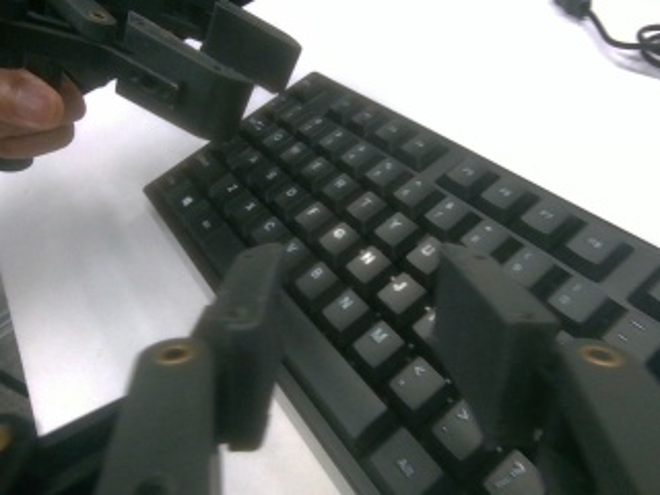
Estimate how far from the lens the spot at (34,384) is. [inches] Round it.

8 in

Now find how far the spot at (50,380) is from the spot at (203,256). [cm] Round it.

9 cm

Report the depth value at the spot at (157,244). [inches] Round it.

10 in

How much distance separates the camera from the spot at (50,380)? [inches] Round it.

8 in

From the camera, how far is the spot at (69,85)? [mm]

194 mm

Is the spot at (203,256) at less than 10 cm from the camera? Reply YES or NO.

NO

